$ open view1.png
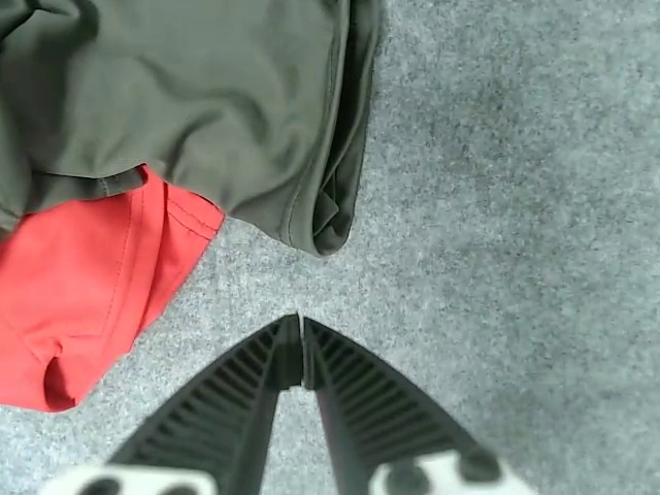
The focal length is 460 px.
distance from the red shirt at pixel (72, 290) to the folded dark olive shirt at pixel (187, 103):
4 in
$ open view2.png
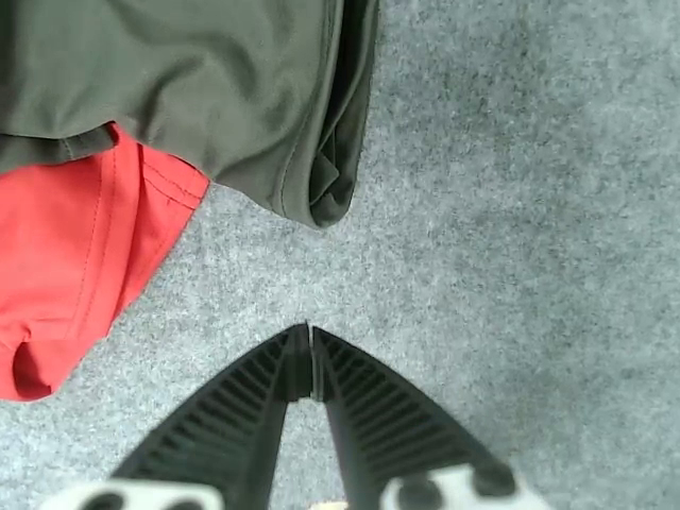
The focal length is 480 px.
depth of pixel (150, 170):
8 in
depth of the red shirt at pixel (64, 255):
8 in
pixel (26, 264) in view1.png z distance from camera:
8 in
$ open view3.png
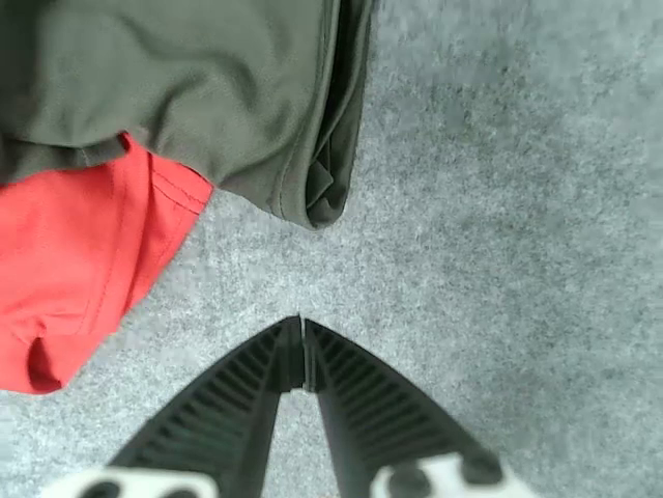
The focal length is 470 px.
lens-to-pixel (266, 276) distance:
10 in
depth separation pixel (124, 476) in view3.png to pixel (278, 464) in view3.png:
7 in
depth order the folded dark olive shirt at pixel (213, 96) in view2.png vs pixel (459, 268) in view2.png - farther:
Pixel (459, 268) in view2.png
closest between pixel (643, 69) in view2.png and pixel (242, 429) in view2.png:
Pixel (242, 429) in view2.png
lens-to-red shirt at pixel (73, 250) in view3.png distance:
8 in
